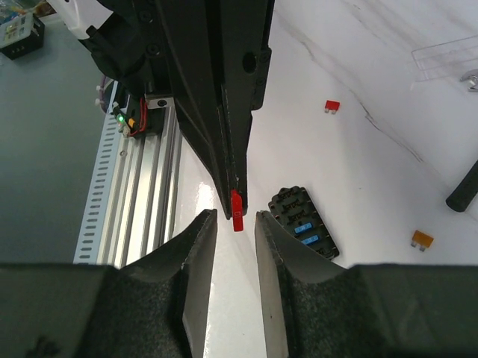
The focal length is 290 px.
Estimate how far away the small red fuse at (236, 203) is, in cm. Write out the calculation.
Real size ≈ 2.3 cm
Edge pixels: (235, 189), (239, 230)
Apparent size = √((239 - 235)² + (230 - 189)²) = 41 px
Depth = focal length × real size / apparent size = 290 × 2.3 / 41 = 16.3 cm
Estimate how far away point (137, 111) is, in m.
0.497
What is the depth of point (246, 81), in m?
0.145
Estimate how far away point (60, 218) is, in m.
0.470
